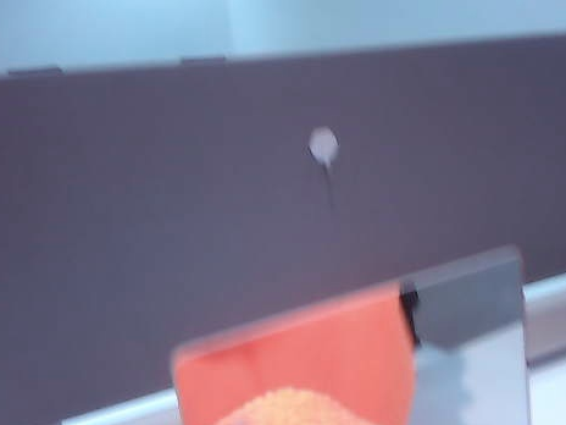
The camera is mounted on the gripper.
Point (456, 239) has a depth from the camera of 67.2 cm.
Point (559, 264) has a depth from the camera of 75.0 cm.
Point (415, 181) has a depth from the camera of 63.0 cm.
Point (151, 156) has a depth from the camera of 51.8 cm.
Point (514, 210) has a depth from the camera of 69.5 cm.
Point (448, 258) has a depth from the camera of 67.3 cm.
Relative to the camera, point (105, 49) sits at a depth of 391.4 cm.
